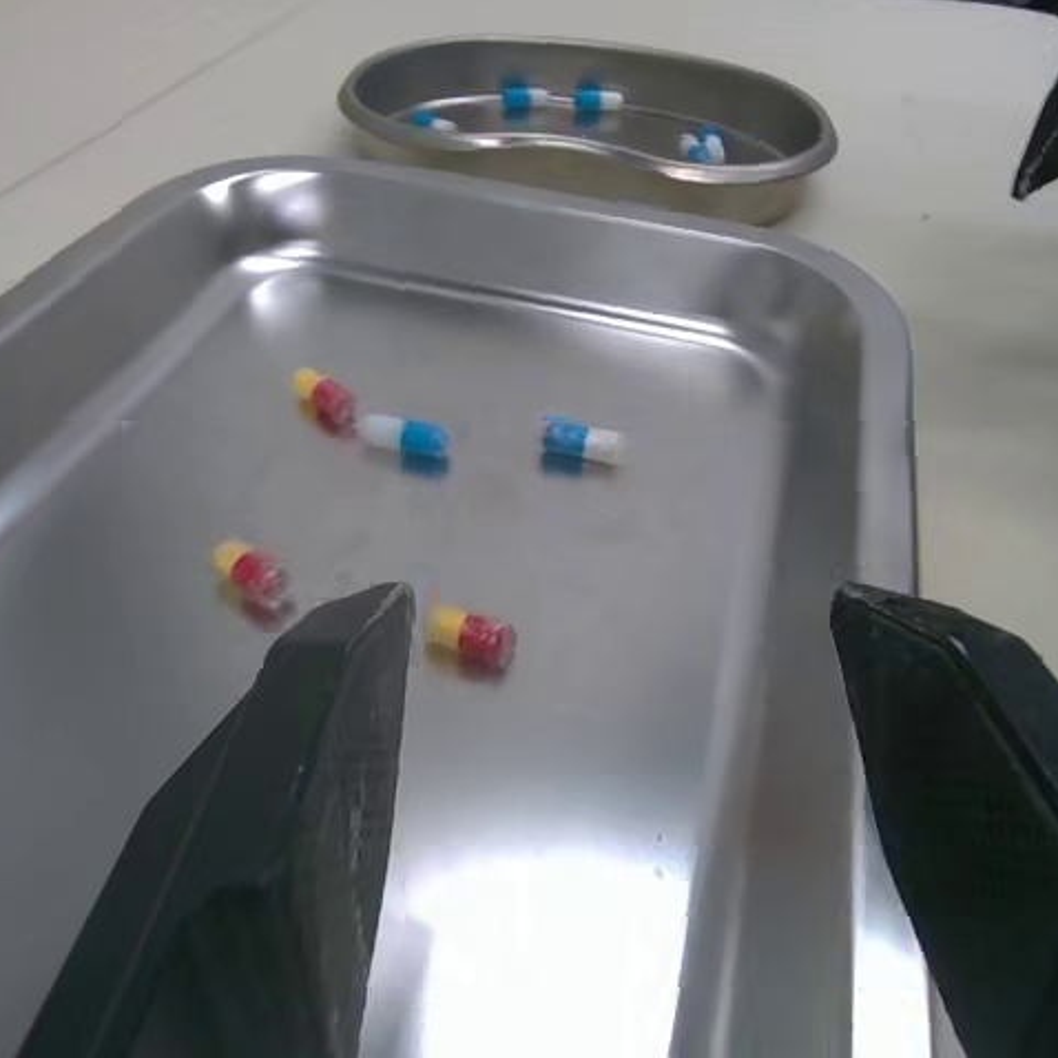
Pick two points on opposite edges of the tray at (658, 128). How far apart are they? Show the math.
True size ≈ 17.5 cm
Opposite edges: (349, 75), (831, 158)
Size in pixels = √((831 - 349)² + (158 - 75)²) = 489 px
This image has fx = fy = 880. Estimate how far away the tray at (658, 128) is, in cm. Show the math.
Distance from the camera = focal length × true size / size in pixels = 880 × 17.5 / 489 = 31.5 cm
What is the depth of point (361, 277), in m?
0.27
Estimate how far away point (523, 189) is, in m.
0.26
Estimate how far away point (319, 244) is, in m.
0.27
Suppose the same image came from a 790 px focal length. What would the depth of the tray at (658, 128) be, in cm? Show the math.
Distance from the camera = focal length × true size / size in pixels = 790 × 17.5 / 489 = 28.3 cm
